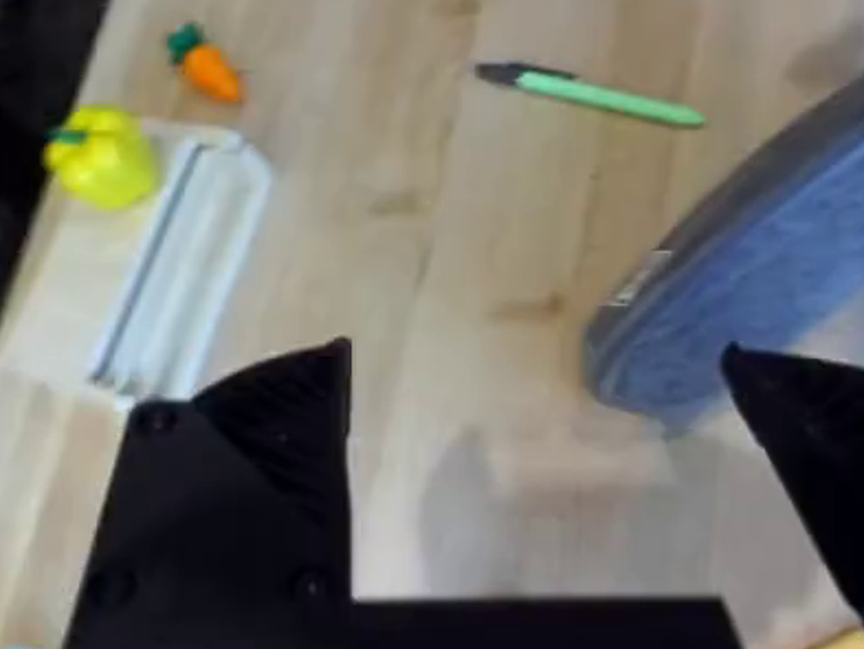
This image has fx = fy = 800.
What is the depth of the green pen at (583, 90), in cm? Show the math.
Real span ≈ 14.5 cm
Endpoints: (478, 66), (705, 119)
Span in the image = sqrt((705 - 478)^2 + (119 - 66)^2) = 233 px
Depth = focal length * real span / span in the image = 800 * 14.5 / 233 = 49.8 cm
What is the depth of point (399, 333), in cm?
49.9
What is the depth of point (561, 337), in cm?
46.5
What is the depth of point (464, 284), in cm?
49.4
